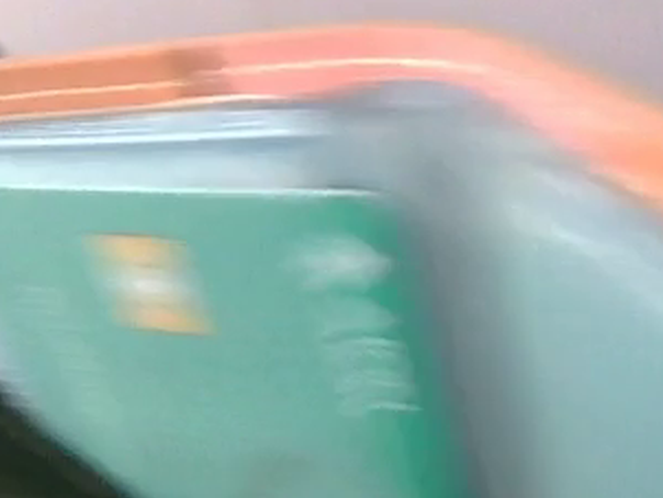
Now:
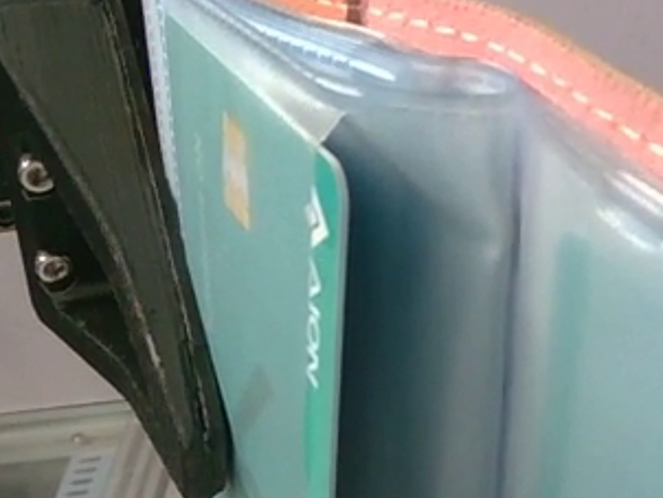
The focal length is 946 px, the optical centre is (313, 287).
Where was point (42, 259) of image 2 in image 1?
moved
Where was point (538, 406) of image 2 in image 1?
moved
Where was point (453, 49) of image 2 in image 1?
moved
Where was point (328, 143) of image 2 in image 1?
moved
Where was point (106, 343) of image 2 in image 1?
moved
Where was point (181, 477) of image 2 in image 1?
moved
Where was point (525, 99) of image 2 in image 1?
moved
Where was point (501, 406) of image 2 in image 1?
moved
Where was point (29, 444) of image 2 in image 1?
out of view
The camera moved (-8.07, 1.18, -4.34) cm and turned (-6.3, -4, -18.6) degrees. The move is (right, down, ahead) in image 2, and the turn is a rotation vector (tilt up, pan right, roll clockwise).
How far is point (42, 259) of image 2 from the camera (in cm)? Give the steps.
Match in image 1: it moved, so can't triangulate
Depth by eye ≈ 16.8 cm
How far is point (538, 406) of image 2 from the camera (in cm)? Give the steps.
Match in image 1: it moved, so can't triangulate
Depth by eye ≈ 8.2 cm
